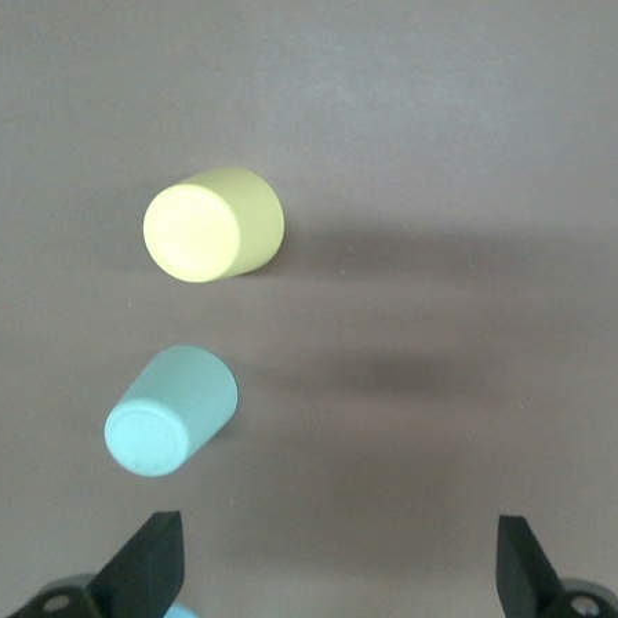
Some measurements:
Tapping the light blue cup near [180, 400] on its right edge sends it which way, away from the centre or toward the centre of the image? -> away from the centre
Relative to the gripper in the camera image, which side does the light blue cup near [180, 400] leave unoccupied, right or left? -> right
If I tell the robot to shift its gripper rightward in the camera frame, will that help it reach the yellow cup near [214, 226]? -> no
